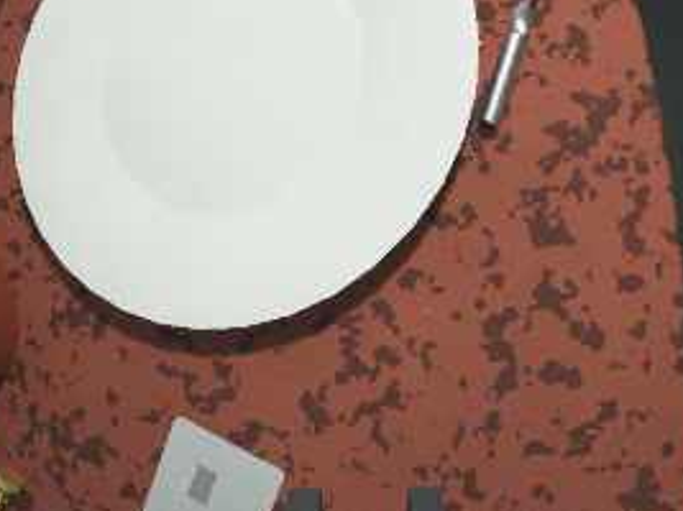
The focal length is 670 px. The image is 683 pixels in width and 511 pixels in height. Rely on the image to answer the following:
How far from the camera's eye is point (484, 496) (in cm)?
24.2

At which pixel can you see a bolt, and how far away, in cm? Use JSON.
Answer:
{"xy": [8, 484], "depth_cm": 28.5}

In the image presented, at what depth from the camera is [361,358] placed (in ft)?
0.843

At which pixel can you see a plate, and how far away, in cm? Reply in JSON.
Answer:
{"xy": [244, 88], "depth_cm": 27.2}

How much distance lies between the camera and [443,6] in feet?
0.795

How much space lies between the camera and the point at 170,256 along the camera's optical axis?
0.269m

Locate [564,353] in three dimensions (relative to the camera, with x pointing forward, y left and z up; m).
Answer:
(0.237, -0.083, -0.037)

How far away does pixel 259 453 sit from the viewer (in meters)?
0.266

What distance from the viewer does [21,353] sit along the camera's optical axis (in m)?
0.300

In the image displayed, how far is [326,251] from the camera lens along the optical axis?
0.818ft

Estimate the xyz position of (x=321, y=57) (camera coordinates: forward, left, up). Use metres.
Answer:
(0.264, 0.009, 0.081)

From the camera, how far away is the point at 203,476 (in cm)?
27.1
